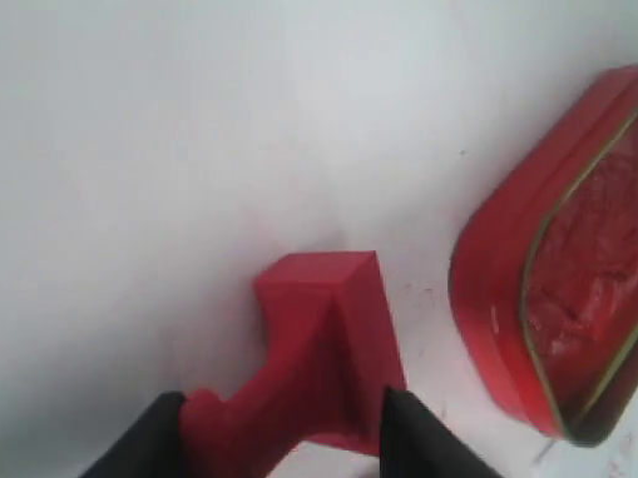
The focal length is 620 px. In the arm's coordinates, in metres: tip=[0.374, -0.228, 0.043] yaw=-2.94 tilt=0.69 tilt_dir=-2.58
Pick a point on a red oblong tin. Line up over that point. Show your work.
Red oblong tin: at (563, 334)
Spot straight below the gripper: (284, 436)
Error right in the image: about 0.126 m
Error up in the image: about 0.001 m
Image right, in the arm's axes = (cos(yaw), sin(yaw)) = (cos(-2.94), sin(-2.94)) = (-0.980, -0.200)
Image up, in the arm's axes = (-sin(yaw), cos(yaw)) = (0.200, -0.980)
Move = error right * image right + error up * image up = 0.126 * (-0.980, -0.200) + 0.001 * (0.200, -0.980) = (-0.123, -0.026) m
Goal = tip + move = (0.374, -0.228) + (-0.123, -0.026) = (0.251, -0.254) m
Distance to move = sqrt((-0.123)^2 + (-0.026)^2) = 0.126 m
Lined up to begin with (within 0.02 m)? 0.126 >= 0.02, so no
